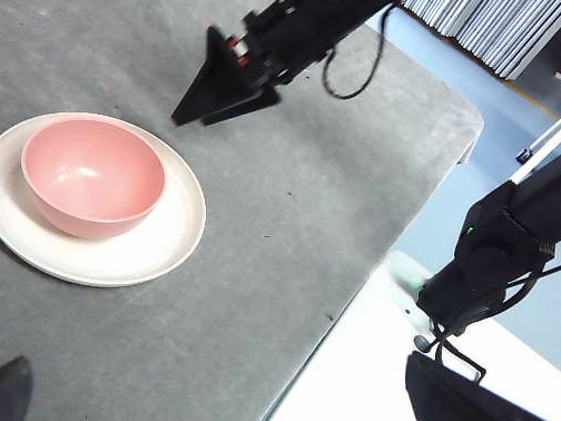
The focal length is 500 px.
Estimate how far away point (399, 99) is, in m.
0.82
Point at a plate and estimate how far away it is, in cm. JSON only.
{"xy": [131, 257], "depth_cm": 45.1}
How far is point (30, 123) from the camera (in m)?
0.48
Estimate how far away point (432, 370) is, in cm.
10.9
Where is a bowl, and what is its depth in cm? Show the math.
Location: (95, 176)
Edge pixels: (71, 121), (120, 233)
Size in the image = √((120 − 71)² + (233 − 121)²) = 122 px
Physical size ≈ 11.3 cm
Distance = focal length × physical size ÷ size in the image = 500 × 11.3 ÷ 122 = 46.3 cm
